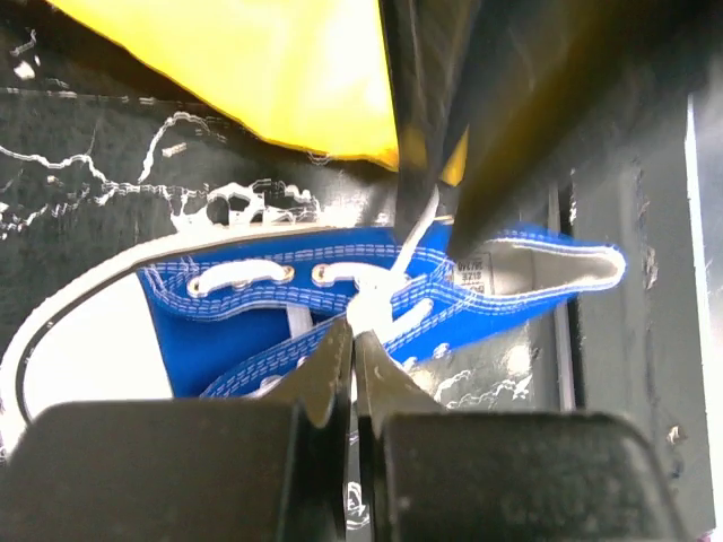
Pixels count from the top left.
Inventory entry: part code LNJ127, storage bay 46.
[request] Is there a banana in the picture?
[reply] No, there is not.
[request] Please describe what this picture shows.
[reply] A blue canvas shoe with white laces and a white toe cap rests on a worn black surface with white marks, with dark gripper parts around it and a bright yellow object at the top.
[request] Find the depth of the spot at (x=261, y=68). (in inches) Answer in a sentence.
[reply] The range from the camera to the spot at (x=261, y=68) is 7.8 in.
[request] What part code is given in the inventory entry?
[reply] LNJ127
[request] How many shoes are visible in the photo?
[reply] One shoe
